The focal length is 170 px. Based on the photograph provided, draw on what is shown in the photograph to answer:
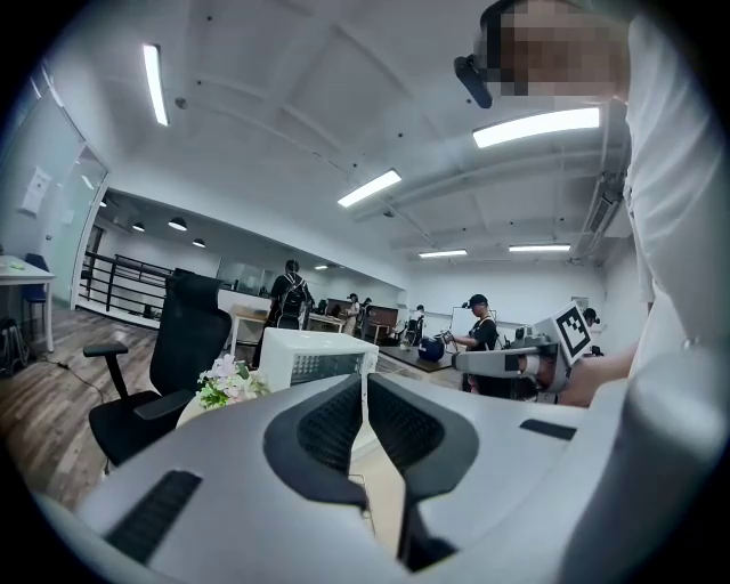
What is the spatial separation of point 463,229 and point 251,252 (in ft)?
17.501

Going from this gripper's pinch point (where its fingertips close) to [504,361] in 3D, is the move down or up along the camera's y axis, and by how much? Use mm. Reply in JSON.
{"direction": "down", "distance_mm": 27}

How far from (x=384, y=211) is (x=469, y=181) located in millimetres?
1611

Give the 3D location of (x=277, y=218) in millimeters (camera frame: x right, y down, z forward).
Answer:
(-1956, -1635, 3380)

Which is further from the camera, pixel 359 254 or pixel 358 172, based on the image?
pixel 359 254

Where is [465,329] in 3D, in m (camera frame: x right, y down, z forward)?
(2.840, 1.054, 4.443)

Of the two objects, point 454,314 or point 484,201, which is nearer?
point 484,201

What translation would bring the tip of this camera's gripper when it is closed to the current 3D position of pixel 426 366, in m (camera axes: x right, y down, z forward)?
(0.564, 0.663, 1.412)

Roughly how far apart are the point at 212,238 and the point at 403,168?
4.392 m

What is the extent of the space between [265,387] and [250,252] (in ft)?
14.304

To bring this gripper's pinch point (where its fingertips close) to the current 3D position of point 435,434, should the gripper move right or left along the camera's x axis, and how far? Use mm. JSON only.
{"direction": "right", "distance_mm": 19}

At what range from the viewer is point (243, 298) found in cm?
284.5

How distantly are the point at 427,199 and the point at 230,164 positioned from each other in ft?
13.544

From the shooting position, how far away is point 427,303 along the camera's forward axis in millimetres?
5648

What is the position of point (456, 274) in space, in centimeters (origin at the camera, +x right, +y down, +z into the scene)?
(290.3, -57.6, 512.3)

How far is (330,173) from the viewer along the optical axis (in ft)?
10.425

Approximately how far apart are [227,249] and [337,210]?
9.563 ft

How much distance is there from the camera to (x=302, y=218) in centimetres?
374.5

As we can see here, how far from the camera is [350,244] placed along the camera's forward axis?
472.9 cm

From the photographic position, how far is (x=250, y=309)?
2.609 m

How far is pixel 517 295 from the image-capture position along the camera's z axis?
146.12 inches

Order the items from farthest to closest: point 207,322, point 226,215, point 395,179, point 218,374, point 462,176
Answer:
point 226,215 > point 462,176 > point 395,179 > point 207,322 > point 218,374

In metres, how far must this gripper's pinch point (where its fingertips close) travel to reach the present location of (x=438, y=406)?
0.052

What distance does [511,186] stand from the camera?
7.112 feet

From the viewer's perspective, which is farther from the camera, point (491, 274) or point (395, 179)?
point (491, 274)

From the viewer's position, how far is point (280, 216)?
11.153 ft

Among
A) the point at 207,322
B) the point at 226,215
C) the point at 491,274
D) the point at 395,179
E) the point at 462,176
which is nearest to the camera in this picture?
the point at 207,322
